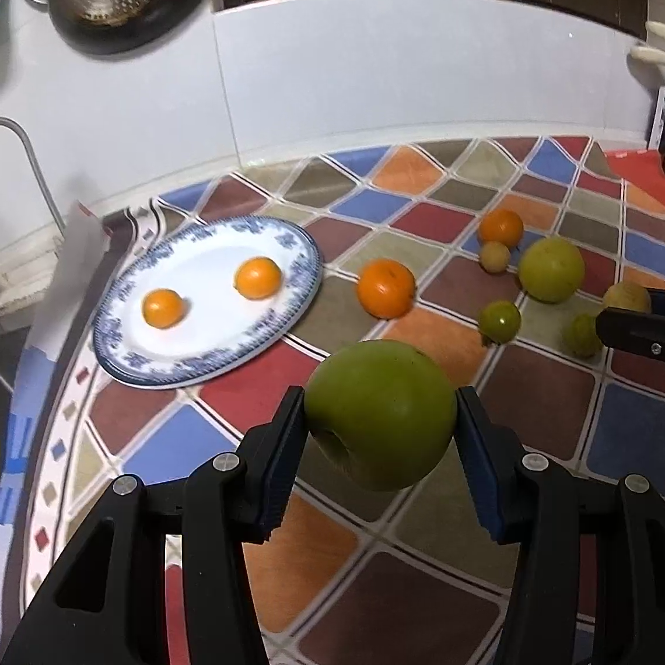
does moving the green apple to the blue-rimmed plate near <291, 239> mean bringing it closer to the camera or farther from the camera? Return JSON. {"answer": "farther"}
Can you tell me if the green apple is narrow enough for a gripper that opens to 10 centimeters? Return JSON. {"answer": true}
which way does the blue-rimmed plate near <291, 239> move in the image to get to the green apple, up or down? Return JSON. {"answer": "down"}
